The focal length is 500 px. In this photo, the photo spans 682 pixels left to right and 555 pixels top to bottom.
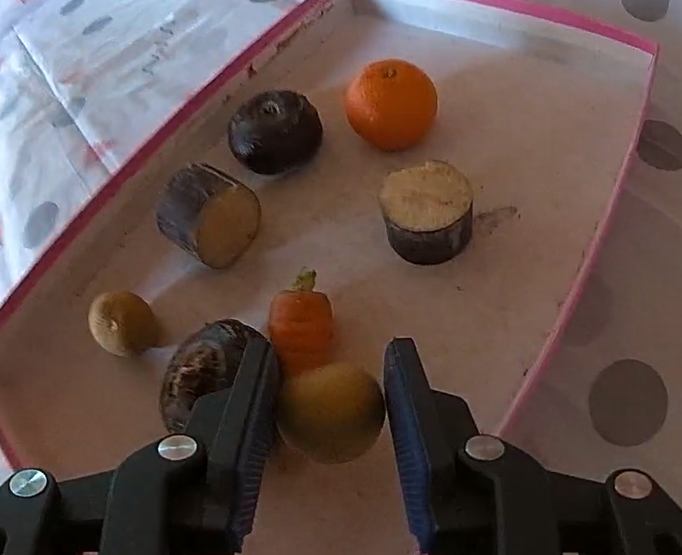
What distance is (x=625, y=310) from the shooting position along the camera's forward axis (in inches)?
6.48

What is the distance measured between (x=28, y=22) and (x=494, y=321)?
0.60 metres

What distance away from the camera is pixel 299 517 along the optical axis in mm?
152

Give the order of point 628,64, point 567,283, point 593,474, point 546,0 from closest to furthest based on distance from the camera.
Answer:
point 593,474 → point 567,283 → point 628,64 → point 546,0

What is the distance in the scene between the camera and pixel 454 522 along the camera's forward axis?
0.07 meters

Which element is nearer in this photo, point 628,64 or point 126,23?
point 628,64

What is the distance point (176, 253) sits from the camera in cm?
21.7

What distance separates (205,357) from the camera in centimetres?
15.1

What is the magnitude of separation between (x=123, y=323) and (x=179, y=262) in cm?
4.5

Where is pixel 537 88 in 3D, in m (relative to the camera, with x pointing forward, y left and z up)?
(0.218, -0.097, 0.090)

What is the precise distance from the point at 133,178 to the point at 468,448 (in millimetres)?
198

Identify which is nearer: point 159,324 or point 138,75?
point 159,324

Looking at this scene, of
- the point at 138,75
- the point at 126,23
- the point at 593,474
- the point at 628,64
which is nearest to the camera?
the point at 593,474

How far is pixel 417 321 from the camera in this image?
0.18 metres

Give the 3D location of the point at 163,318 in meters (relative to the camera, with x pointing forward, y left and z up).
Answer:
(0.202, 0.074, -0.019)

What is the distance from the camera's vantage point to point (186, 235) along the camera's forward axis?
185 mm

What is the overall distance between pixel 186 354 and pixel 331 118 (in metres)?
0.14

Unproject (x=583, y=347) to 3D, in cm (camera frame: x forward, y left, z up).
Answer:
(16.2, -8.6, -2.7)

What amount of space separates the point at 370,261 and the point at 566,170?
0.303 feet

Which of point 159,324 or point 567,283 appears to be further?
point 159,324

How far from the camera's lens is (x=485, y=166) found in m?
0.20

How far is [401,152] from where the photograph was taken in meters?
0.22

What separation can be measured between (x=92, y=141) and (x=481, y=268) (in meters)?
0.25
